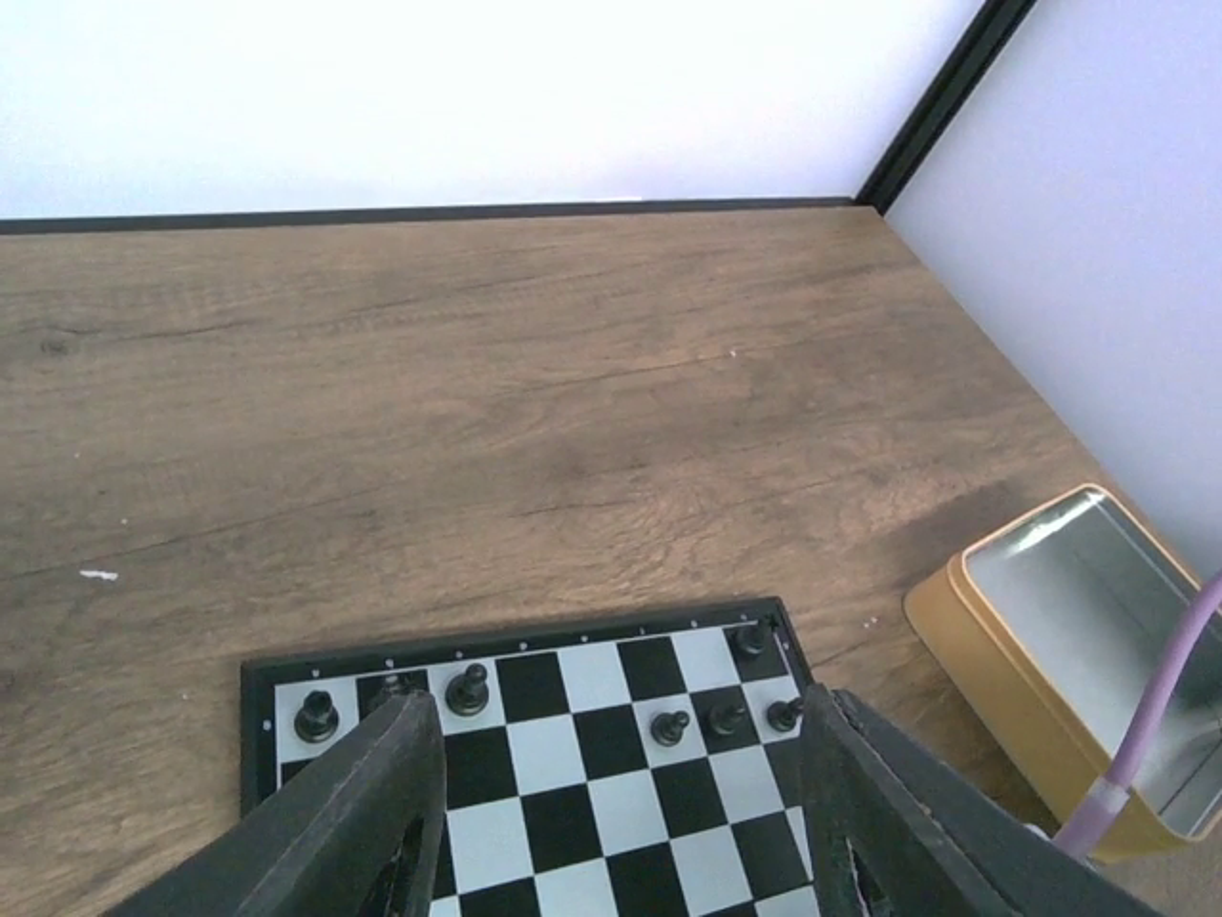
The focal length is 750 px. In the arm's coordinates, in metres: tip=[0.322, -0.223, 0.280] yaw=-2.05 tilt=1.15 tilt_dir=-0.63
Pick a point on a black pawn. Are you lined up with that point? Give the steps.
Black pawn: at (316, 721)
Spot straight below the gripper: below the image
Error right in the image ~ -0.053 m
Error up in the image ~ 0.078 m
Image right, in the arm's axes = (cos(yaw), sin(yaw)) = (cos(-2.05), sin(-2.05)) = (-0.461, -0.887)
Image up, in the arm's axes = (-sin(yaw), cos(yaw)) = (0.887, -0.461)
Move = error right * image right + error up * image up = -0.053 * (-0.461, -0.887) + 0.078 * (0.887, -0.461) = (0.094, 0.011) m
Target = tip + move = (0.322, -0.223) + (0.094, 0.011) = (0.416, -0.212) m
Distance to move = sqrt(0.094**2 + 0.011**2) = 0.095 m
Lined up (within 0.02 m)? 0.095 >= 0.02, so no
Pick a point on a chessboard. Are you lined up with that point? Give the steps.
Chessboard: at (621, 749)
Spot straight below the gripper: below the image
Error right in the image ~ 0.084 m
Error up in the image ~ 0.086 m
Image right, in the arm's axes = (cos(yaw), sin(yaw)) = (cos(-2.05), sin(-2.05)) = (-0.461, -0.887)
Image up, in the arm's axes = (-sin(yaw), cos(yaw)) = (0.887, -0.461)
Move = error right * image right + error up * image up = 0.084 * (-0.461, -0.887) + 0.086 * (0.887, -0.461) = (0.038, -0.114) m
Target = tip + move = (0.322, -0.223) + (0.038, -0.114) = (0.360, -0.337) m
Distance to move = sqrt(0.038**2 + (-0.114)**2) = 0.120 m
Lined up (within 0.02 m)? 0.120 >= 0.02, so no
